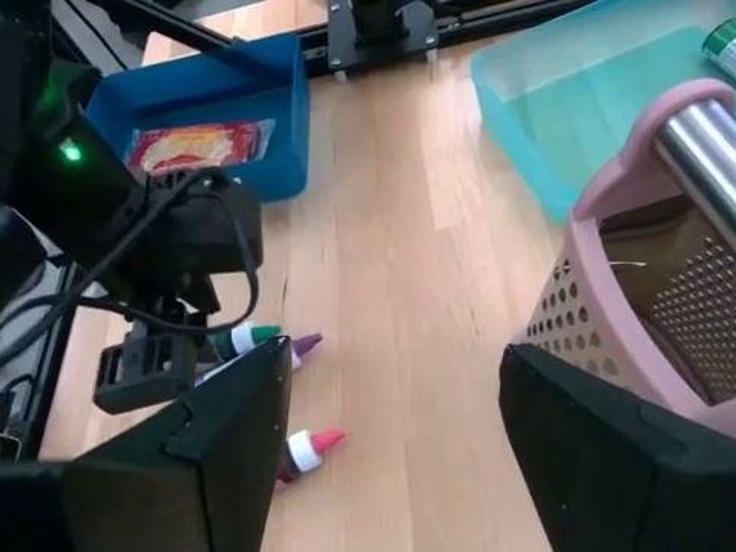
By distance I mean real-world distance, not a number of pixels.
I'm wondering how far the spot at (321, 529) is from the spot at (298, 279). 20.9 centimetres
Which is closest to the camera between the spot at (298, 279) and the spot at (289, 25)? the spot at (298, 279)
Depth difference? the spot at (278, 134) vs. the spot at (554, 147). 7.5 centimetres
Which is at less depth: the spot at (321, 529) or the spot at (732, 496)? the spot at (732, 496)
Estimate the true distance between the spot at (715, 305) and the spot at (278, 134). 43.1 centimetres
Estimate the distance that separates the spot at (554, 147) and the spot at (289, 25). 40.2 centimetres
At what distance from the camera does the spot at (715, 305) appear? 27.9 centimetres
